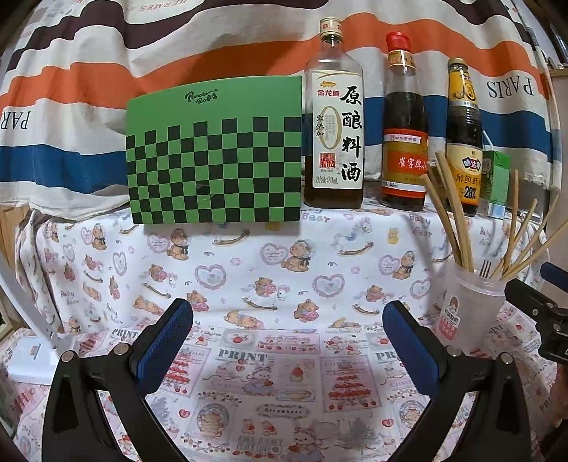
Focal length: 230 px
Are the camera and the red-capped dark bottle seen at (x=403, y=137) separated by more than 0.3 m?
No
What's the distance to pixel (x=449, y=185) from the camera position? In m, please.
0.161
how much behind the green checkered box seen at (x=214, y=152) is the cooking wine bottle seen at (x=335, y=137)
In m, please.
0.047
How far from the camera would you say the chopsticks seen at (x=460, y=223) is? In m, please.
0.166
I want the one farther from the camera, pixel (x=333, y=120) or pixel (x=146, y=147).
pixel (x=333, y=120)
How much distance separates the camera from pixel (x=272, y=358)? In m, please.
0.214
